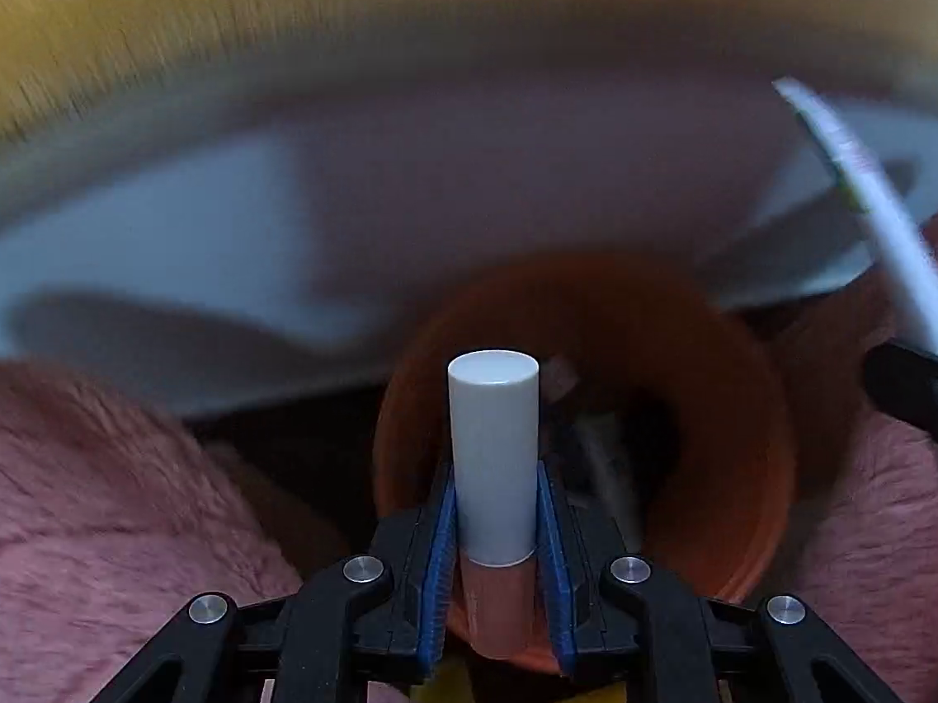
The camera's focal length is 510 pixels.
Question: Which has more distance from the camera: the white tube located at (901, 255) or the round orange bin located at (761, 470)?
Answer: The round orange bin is further.

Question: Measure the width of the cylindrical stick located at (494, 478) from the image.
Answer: Looks like 1.7 cm.

